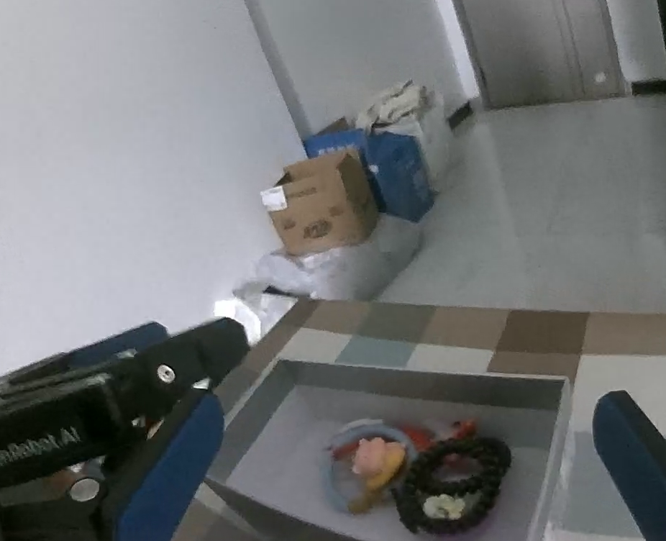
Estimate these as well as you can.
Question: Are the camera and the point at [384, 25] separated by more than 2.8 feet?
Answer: Yep

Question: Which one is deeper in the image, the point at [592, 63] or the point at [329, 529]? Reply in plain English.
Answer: The point at [592, 63].

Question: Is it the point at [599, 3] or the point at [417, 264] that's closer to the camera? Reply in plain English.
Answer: the point at [417, 264]

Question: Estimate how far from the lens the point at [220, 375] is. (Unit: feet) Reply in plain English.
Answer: Around 0.5 feet.

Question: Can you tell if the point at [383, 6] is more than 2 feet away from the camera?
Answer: Yep

